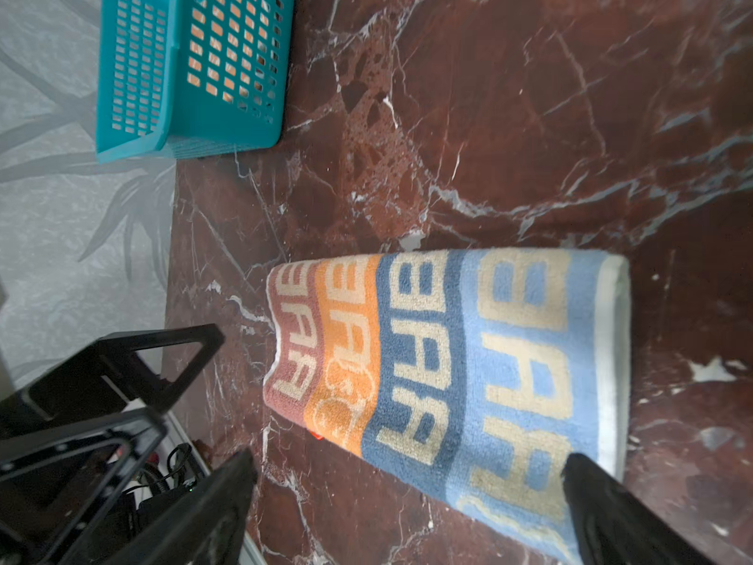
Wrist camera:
Prompt: Is a left pan the correct fix for the teal basket near (191, 57) being off-centre?
A: yes
B: no
Response: A: yes

Prompt: Cutting the print down the middle and keeping only the right piece, would you still have most of the teal basket near (191, 57)?
A: yes
B: no
Response: B: no

